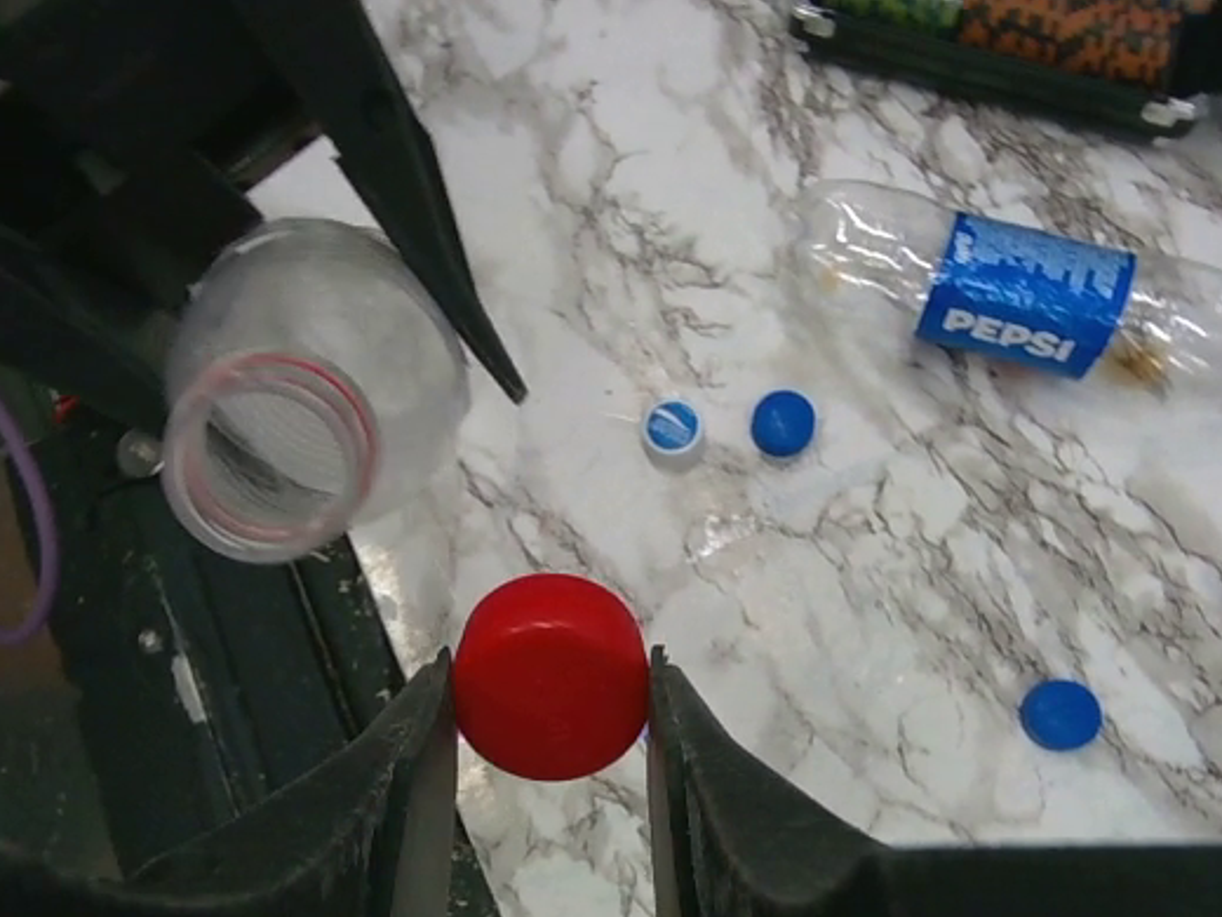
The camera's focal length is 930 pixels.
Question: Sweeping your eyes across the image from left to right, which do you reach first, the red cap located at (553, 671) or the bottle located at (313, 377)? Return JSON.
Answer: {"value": "the bottle"}

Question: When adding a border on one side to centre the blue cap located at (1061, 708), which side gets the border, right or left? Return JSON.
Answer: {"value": "right"}

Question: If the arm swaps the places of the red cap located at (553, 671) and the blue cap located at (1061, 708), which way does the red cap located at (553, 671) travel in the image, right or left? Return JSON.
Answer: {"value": "right"}

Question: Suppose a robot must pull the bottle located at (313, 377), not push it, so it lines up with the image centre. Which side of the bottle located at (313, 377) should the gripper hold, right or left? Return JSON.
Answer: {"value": "right"}

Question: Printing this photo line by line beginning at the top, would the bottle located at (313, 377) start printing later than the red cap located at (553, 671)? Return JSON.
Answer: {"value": "no"}

